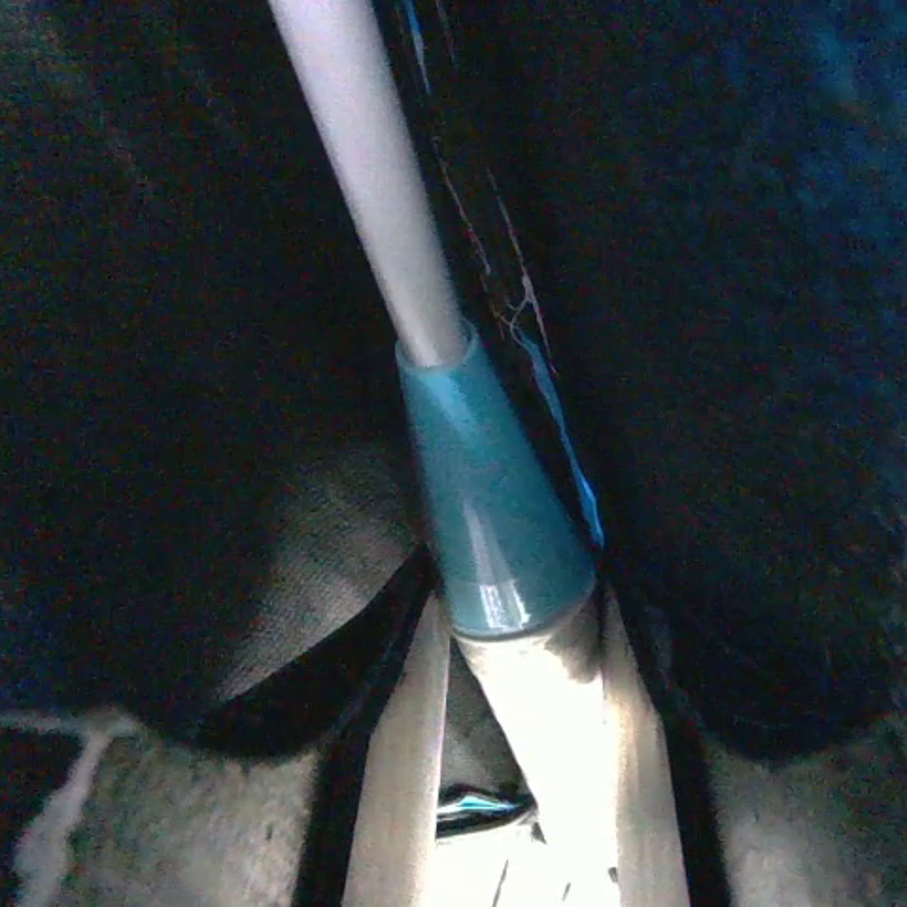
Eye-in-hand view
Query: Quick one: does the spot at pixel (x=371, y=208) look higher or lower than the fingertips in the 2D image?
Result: higher
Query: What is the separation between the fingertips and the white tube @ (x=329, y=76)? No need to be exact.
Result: approximately 9 cm
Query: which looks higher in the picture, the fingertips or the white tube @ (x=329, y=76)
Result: the white tube @ (x=329, y=76)
